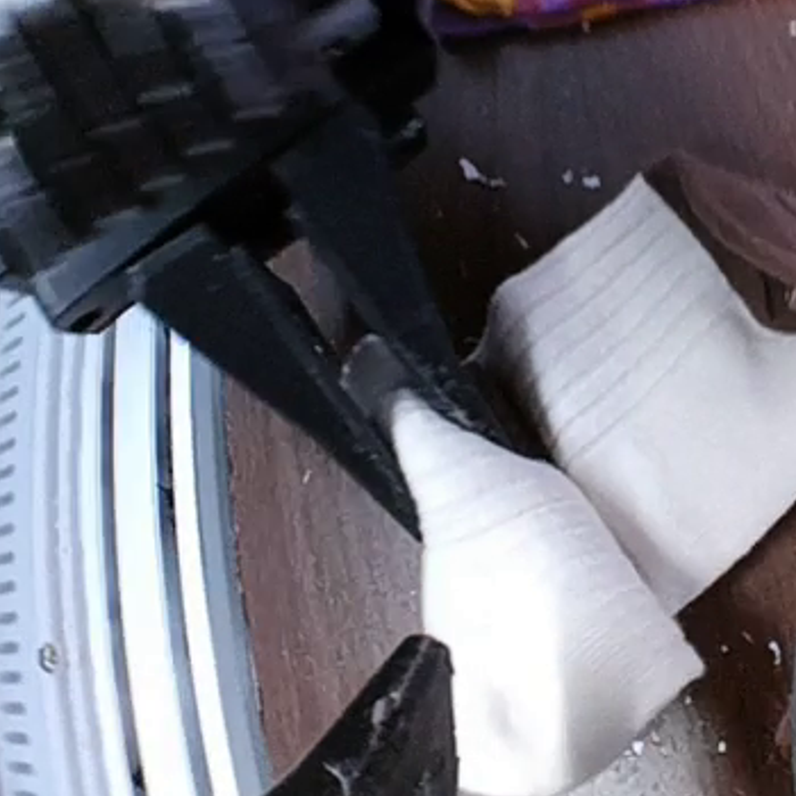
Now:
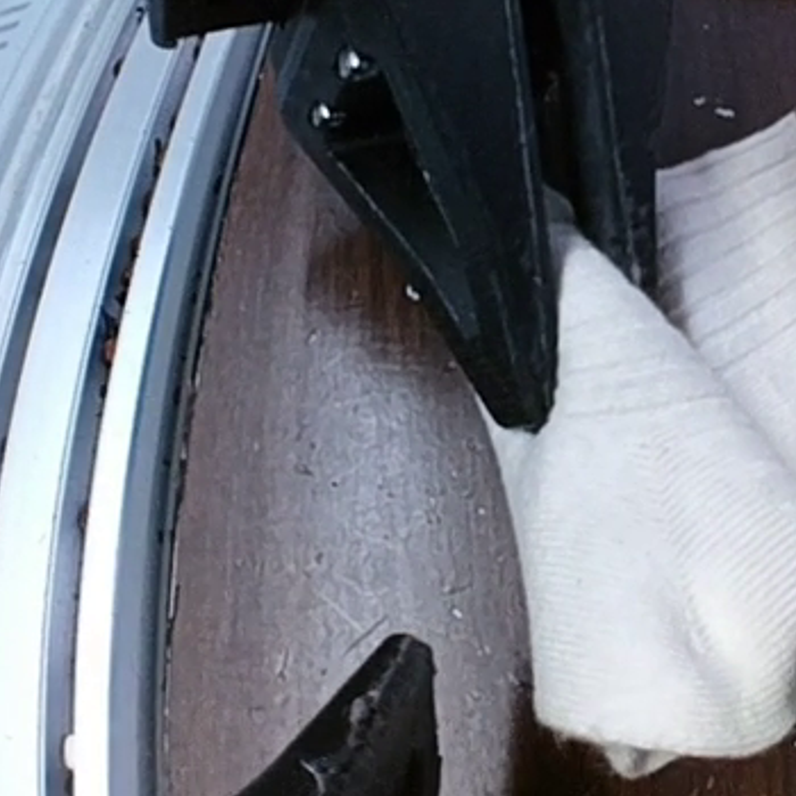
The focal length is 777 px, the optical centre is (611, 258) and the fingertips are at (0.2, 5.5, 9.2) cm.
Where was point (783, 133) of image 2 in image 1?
[632, 199]
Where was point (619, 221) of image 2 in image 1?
[425, 385]
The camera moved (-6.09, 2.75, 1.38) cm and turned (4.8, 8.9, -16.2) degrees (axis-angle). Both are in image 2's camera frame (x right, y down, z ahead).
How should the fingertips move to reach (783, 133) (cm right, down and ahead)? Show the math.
In image 1: (632, 199)
Lens distortion: small
With the camera's turn undone = (632, 199) rotated by (-4.8, -8.9, 16.2) degrees = (519, 254)
Disparity in x = 519 - 783 = -264 px
Pixels from centre = 519 - 611 = -92 px
Depth = (focal length * move right - pixels from centre * move ahead) / disparity = (777 * (-6.09) - (-92) * 1.38) / (-264) = (-4731.93 - (-126.96)) / (-264) = -4604.97 / (-264) = 17.4 cm
Right of the camera: about 4.0 cm
Down from the camera: about -2.9 cm
From the fingertips = (right, down, depth) - fingertips = (4.0, -2.9, 17.4) - (0.2, 5.5, 9.2) = (3.8, -8.4, 8.2) cm
Between the fingers? no
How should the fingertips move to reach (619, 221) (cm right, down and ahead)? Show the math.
In image 1: (425, 385)
Lens distortion: small
With the camera's turn undone = (425, 385) rotated by (-4.8, -8.9, 16.2) degrees = (249, 382)
Disparity in x = 249 - 619 = -370 px
Pixels from centre = 249 - 611 = -362 px
Depth = (focal length * move right - pixels from centre * move ahead) / disparity = (777 * (-6.09) - (-362) * 1.38) / (-370) = (-4731.93 - (-499.56)) / (-370) = -4232.37 / (-370) = 11.4 cm
Right of the camera = (x - centre x) * depth / focal length = (619 - 611) * 11.4 / 777 = 0.1 cm
Down from the camera = (y - centre y) * depth / focal length = (221 - 258) * 11.4 / 777 = -0.5 cm
From the fingertips = (right, down, depth) - fingertips = (0.1, -0.5, 11.4) - (0.2, 5.5, 9.2) = (-0.1, -6.0, 2.2) cm
Between the fingers? no
